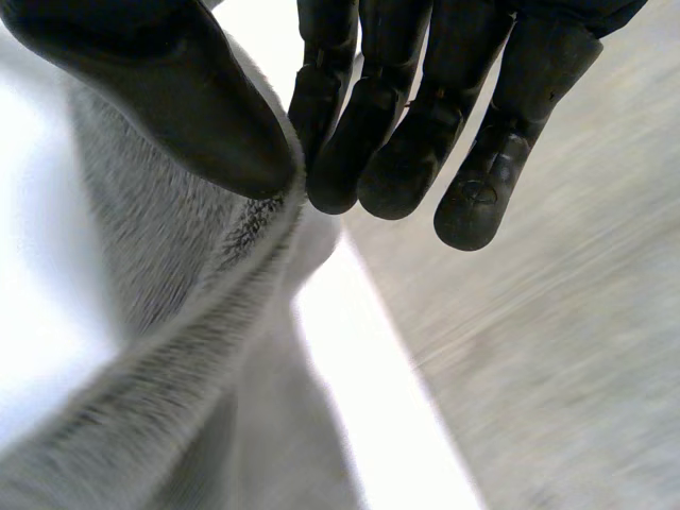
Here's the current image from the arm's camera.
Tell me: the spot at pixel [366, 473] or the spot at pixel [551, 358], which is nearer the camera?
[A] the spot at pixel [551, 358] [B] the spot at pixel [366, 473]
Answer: [B]
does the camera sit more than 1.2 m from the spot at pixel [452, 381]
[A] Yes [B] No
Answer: [B]
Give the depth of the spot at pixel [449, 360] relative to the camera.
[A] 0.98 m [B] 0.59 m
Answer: [B]
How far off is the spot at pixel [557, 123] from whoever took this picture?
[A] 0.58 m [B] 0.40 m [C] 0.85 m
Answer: [A]
